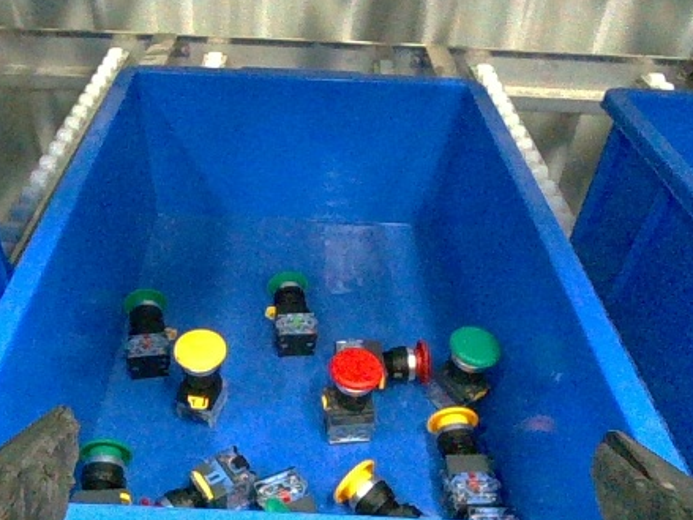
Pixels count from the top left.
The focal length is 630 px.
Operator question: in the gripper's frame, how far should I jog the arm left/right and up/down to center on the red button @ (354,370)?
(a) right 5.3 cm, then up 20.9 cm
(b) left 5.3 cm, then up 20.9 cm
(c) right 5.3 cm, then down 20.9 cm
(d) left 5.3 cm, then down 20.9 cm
c
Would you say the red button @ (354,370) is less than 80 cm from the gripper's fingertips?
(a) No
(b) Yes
b
